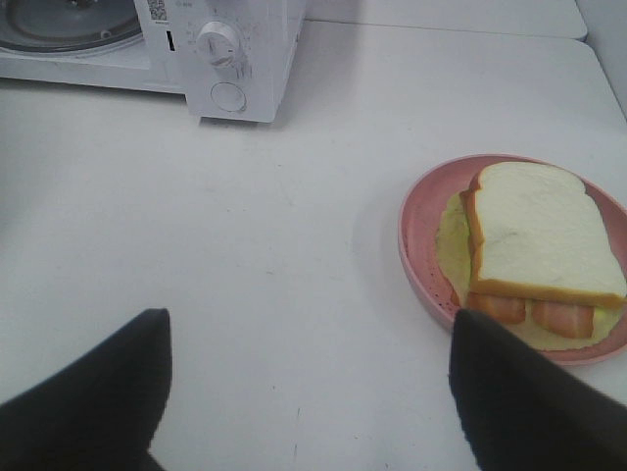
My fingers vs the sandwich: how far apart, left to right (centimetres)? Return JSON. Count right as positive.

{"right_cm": 16.6}

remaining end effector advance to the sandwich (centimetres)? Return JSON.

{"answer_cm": 23.4}

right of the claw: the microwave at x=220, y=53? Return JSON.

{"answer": false}

